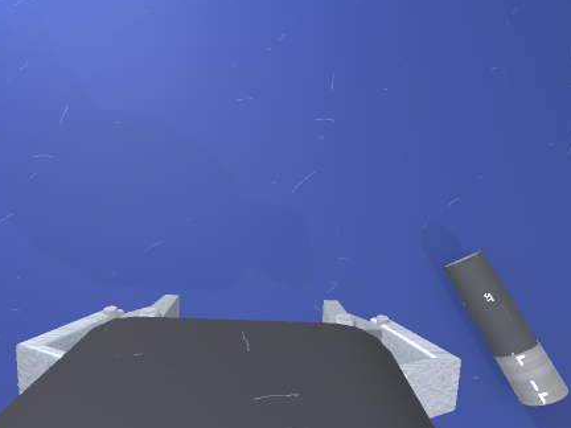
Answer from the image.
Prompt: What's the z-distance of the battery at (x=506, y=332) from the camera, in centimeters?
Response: That's 16.4 centimeters.

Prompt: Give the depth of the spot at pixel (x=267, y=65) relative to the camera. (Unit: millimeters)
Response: Its depth is about 233 millimeters.

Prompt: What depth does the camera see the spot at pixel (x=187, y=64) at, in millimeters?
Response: I'd say 232 millimeters.

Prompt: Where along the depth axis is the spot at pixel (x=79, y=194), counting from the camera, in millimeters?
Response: Depth: 200 millimeters.

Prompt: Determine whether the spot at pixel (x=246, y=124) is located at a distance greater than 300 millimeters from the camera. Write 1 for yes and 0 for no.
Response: 0

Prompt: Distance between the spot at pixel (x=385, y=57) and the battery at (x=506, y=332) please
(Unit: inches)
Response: About 7.3 inches.

